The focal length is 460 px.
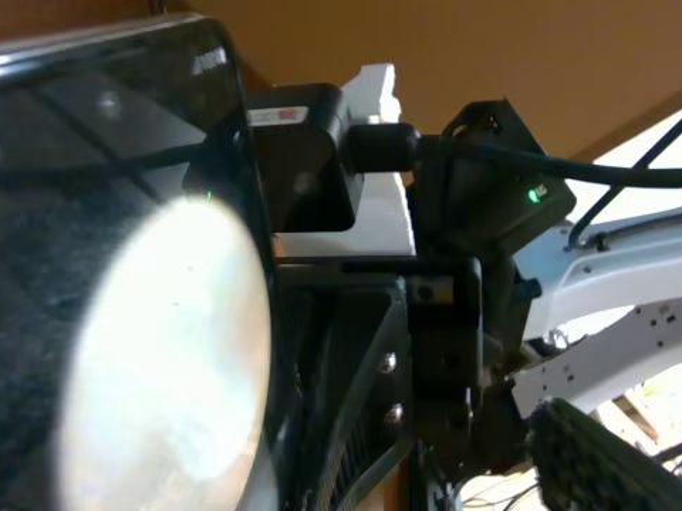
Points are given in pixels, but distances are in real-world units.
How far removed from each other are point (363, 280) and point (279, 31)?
0.681 meters

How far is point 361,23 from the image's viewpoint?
2.296 ft

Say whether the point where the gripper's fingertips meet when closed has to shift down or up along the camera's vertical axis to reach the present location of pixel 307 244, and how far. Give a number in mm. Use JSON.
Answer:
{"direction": "up", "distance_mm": 38}

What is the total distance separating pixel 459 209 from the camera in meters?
0.214

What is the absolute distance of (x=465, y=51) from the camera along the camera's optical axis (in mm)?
703

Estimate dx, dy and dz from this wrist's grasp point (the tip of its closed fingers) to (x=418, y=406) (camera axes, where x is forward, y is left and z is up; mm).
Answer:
(85, -23, -26)

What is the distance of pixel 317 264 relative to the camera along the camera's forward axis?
0.549ft

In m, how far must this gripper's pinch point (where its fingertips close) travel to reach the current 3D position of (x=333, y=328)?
0.047

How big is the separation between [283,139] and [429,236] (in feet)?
0.345

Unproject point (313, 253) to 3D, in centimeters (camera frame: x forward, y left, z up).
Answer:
(17.7, 1.0, 0.1)

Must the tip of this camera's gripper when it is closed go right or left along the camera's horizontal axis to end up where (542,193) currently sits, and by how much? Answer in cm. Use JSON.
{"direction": "right", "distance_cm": 8.6}

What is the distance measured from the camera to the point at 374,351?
13.3 centimetres

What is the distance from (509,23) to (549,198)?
0.578 meters

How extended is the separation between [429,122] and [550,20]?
9.30 inches

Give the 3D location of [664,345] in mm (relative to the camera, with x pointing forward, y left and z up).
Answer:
(359, -270, -75)

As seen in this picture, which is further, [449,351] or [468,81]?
[468,81]

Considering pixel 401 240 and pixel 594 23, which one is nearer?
pixel 401 240

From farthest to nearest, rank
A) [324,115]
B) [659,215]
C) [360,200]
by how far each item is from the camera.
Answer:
[659,215] → [360,200] → [324,115]

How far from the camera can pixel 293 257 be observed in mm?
177

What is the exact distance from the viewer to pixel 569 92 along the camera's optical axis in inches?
28.27

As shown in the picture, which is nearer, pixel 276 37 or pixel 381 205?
pixel 381 205

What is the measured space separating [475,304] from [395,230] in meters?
0.042

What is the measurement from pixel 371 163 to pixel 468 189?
3.18 inches

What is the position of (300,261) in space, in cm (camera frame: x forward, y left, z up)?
(17.3, 1.4, -0.2)

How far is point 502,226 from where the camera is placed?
21.8 centimetres

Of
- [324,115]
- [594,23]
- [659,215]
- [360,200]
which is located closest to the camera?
[324,115]

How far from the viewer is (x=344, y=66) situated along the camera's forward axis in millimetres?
745
